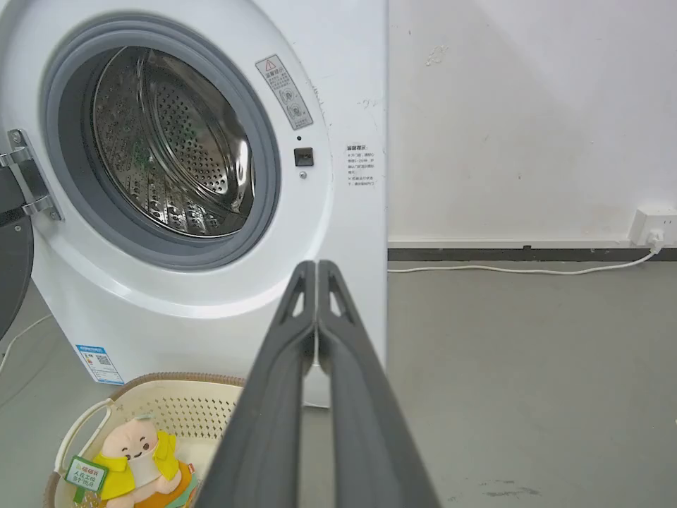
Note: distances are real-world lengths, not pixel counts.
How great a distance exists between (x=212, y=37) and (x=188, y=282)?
1.141 ft

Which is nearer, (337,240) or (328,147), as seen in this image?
(328,147)

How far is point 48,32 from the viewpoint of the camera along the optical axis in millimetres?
368

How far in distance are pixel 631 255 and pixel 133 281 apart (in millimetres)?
1201

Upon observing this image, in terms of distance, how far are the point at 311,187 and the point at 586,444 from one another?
612 mm

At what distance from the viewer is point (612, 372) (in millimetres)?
698

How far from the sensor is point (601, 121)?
2.709 feet

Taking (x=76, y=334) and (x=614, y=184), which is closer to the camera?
(x=76, y=334)

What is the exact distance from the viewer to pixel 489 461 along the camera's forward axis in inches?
22.55

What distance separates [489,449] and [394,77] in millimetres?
784

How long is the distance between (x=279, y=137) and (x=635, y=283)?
3.253 ft

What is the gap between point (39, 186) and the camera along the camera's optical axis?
1.541 feet

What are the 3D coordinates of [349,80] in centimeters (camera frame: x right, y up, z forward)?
(1.0, 17.4, 34.6)

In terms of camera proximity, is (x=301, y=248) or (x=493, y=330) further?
(x=493, y=330)

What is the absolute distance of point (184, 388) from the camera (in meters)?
0.558

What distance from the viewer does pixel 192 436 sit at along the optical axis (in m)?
0.596

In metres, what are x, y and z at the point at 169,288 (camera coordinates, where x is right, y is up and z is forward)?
(-0.278, -0.056, 0.547)

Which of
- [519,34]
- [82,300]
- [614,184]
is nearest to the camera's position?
[82,300]

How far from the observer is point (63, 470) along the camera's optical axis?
41.9 centimetres

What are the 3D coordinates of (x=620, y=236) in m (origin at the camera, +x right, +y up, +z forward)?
(0.747, 0.048, 0.962)

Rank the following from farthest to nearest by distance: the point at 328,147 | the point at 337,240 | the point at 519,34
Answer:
the point at 519,34 > the point at 337,240 > the point at 328,147

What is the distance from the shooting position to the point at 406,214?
3.260ft

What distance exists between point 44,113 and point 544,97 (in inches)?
37.75
